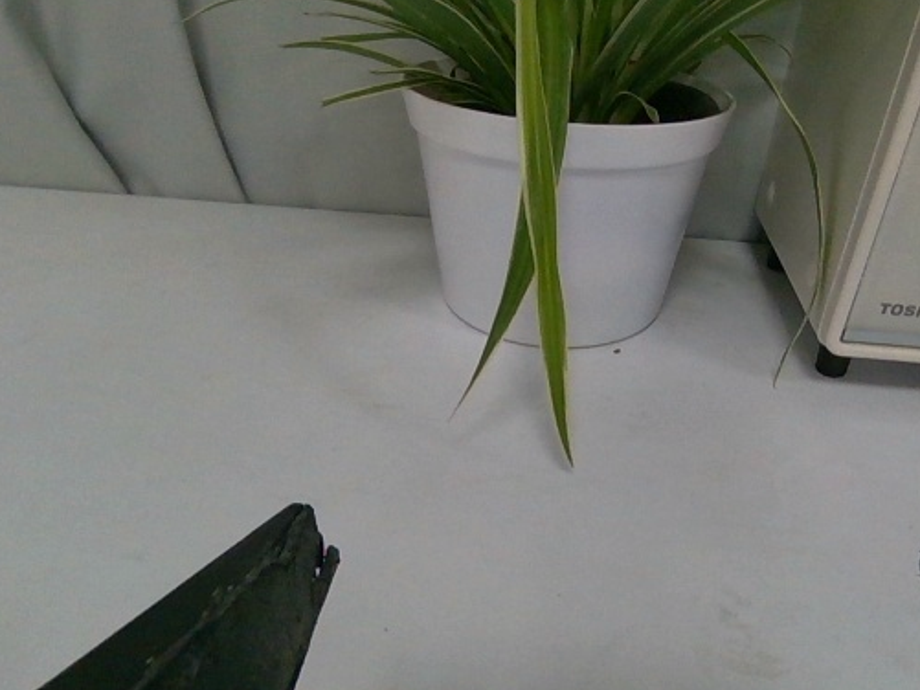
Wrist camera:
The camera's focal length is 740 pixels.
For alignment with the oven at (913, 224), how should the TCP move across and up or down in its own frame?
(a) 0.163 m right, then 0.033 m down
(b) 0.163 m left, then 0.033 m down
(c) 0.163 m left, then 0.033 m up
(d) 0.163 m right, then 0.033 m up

a

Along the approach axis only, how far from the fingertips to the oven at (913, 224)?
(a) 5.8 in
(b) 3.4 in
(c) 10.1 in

c

